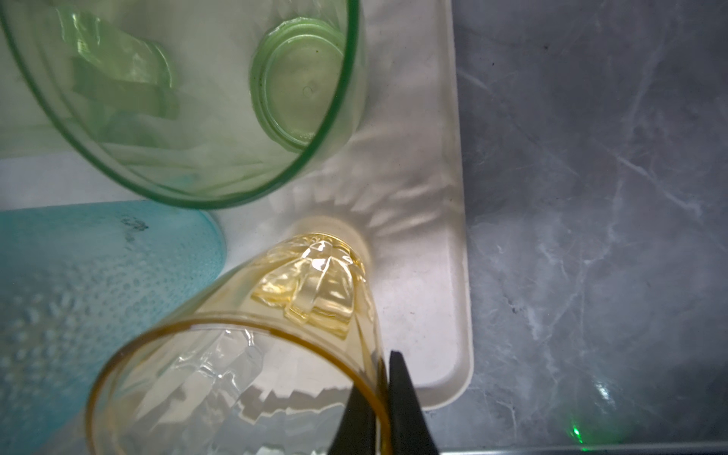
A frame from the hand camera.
farthest of the point at (x=660, y=181) and the point at (x=381, y=407): point at (x=660, y=181)
depth order the point at (x=390, y=96) vs the point at (x=148, y=273) - farther: point at (x=390, y=96)
the point at (x=408, y=342) depth (inches): 7.0
depth margin the point at (x=661, y=278) over the point at (x=347, y=421) (inches): 3.7
distance from the point at (x=381, y=407) to the point at (x=148, y=273) (inches): 4.4
